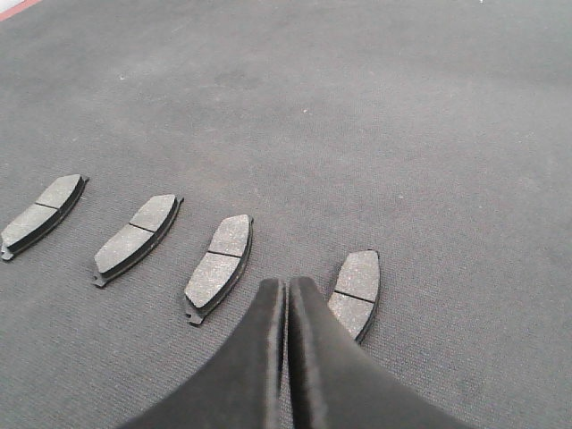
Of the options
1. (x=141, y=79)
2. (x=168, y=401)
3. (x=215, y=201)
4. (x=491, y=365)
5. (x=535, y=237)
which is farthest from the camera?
(x=141, y=79)

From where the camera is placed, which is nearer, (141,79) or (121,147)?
(121,147)

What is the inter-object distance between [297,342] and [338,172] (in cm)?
37.9

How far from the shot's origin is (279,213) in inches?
16.84

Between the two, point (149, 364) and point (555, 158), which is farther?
point (555, 158)

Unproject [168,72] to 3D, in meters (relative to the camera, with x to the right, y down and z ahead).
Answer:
(-0.168, -0.180, 0.643)

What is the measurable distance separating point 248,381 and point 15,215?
0.46 m

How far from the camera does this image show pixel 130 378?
322 mm

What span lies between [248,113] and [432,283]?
309 millimetres

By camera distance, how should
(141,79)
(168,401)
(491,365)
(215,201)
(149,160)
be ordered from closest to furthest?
(168,401), (491,365), (215,201), (149,160), (141,79)

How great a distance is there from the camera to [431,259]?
1.232ft

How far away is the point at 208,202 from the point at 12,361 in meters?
0.21

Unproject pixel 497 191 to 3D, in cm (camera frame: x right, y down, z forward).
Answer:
(20.2, -0.6, 42.8)

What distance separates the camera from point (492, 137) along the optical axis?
48.8 cm

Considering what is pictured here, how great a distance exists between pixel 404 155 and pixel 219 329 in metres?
0.27

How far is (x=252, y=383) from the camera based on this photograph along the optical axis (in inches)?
2.78

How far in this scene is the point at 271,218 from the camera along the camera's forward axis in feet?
1.39

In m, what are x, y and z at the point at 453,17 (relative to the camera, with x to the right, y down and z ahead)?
(0.264, -0.284, 0.706)

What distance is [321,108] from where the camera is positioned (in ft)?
1.81

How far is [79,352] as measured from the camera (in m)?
0.34

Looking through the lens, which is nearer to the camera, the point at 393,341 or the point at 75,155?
the point at 393,341

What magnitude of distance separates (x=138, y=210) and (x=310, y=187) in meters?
0.17

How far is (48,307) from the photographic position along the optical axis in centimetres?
37.2
